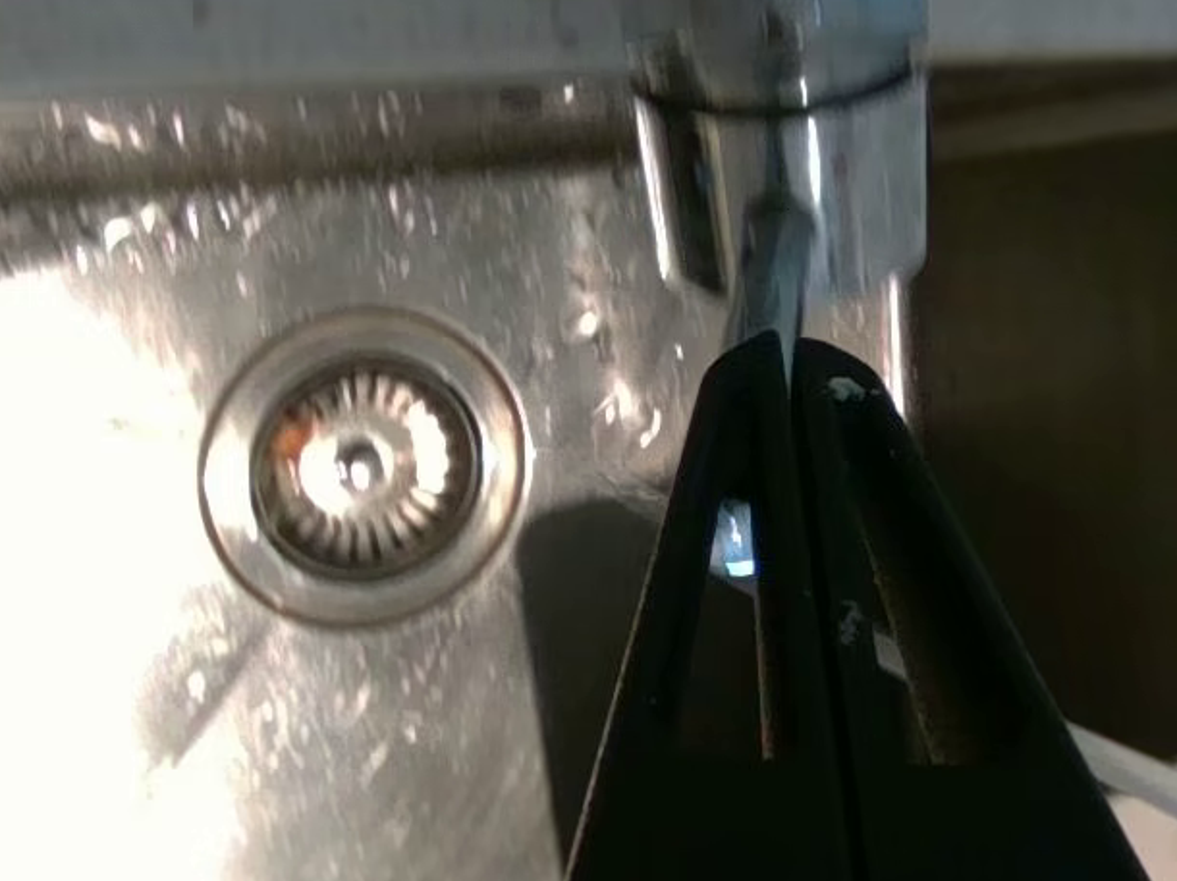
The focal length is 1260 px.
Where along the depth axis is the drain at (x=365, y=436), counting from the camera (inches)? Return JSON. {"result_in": 18.1}
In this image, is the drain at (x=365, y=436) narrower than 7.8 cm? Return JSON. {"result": false}
